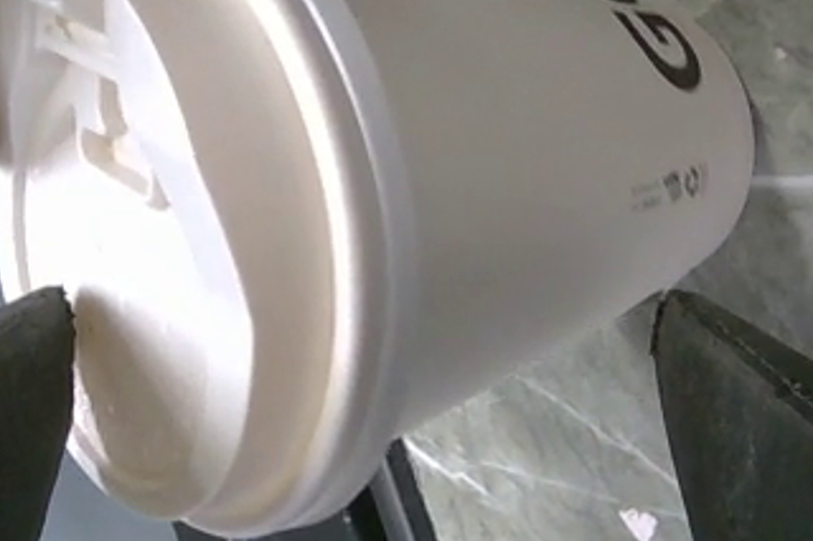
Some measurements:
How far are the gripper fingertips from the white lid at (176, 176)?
1.8 in
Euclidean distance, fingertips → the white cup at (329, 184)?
1.7 in
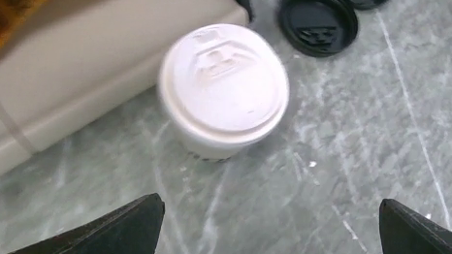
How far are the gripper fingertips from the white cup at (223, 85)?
5.2 in
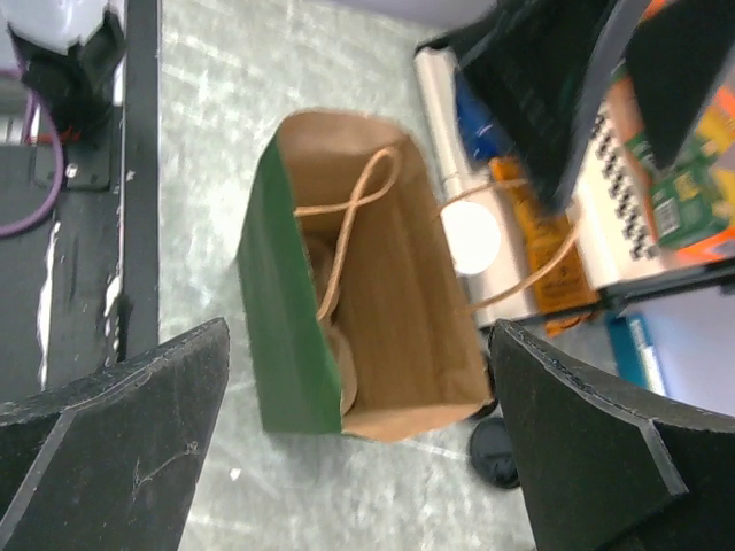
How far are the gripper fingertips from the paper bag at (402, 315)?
10.0 in
